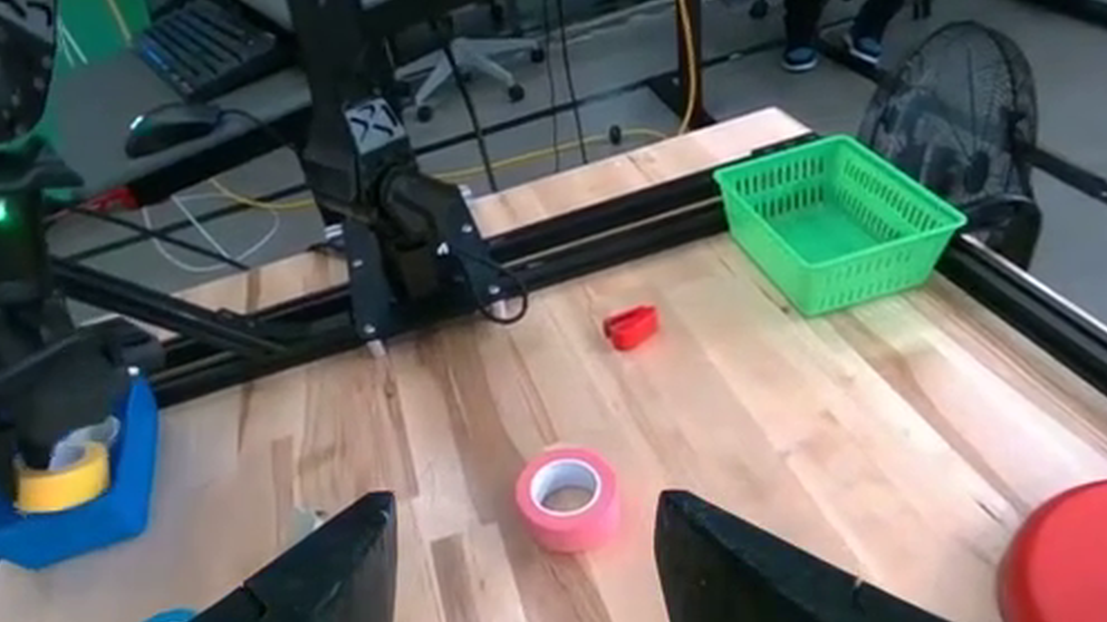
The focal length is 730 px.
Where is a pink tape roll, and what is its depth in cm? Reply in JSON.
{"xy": [568, 469], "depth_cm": 45.1}
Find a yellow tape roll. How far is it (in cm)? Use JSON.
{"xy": [61, 487], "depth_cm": 46.9}
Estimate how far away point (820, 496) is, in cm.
41.8
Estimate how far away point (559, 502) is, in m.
0.46
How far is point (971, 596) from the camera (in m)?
0.36
